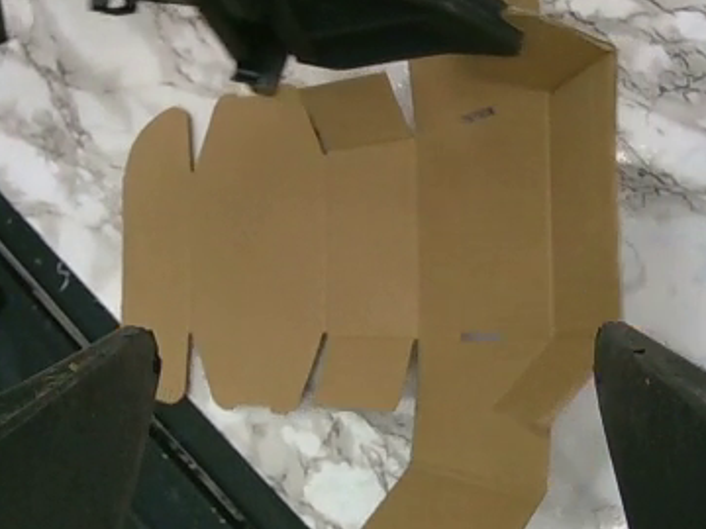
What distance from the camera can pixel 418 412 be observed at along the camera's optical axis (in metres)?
0.39

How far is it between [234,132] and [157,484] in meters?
0.23

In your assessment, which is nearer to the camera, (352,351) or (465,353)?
(465,353)

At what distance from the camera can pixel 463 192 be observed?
376 millimetres

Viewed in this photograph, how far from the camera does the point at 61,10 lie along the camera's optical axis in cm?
56.2

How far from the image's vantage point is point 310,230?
17.92 inches

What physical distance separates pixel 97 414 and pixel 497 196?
26.2cm

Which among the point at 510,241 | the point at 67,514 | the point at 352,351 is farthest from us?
the point at 352,351

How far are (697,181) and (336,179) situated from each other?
0.643ft

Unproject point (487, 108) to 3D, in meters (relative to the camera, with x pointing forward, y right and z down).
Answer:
(0.357, 0.063, -0.074)

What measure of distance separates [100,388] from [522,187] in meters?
0.25

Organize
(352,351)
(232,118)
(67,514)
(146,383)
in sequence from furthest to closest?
(232,118) > (352,351) > (146,383) > (67,514)

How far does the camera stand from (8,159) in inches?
22.67

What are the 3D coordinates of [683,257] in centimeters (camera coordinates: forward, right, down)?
(37.1, 16.4, -0.3)

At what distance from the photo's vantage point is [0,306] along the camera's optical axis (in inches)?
22.20

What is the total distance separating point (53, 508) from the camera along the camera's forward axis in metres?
0.11

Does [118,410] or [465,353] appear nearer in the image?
[118,410]

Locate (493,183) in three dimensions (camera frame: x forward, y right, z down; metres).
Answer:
(0.357, 0.066, -0.038)

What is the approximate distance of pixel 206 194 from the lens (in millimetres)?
494

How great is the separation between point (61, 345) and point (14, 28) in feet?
0.79

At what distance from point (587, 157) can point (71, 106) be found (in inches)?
15.54

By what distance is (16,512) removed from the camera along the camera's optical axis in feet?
0.32

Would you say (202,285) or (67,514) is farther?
(202,285)
